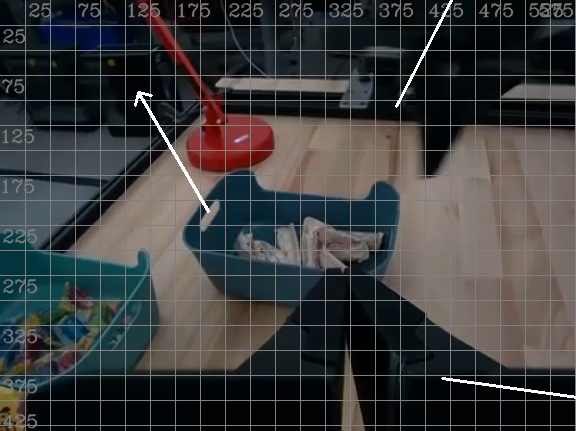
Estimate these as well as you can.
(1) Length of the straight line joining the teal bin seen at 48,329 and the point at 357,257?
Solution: About 32.6 centimetres, straight-line.
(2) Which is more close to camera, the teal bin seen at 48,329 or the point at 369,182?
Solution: That's the teal bin seen at 48,329.
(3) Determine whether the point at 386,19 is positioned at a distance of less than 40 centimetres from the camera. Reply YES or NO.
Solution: YES
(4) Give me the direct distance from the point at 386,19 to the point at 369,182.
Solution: It's about 32.0 centimetres.
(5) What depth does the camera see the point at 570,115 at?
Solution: Roughly 62.1 centimetres from the viewpoint.
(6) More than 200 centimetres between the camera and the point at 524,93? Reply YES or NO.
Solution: NO
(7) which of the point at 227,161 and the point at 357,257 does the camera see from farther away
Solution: The point at 227,161 is deeper.
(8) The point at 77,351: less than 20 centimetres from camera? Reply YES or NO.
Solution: NO
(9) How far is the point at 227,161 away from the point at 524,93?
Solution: Close to 55.4 centimetres.
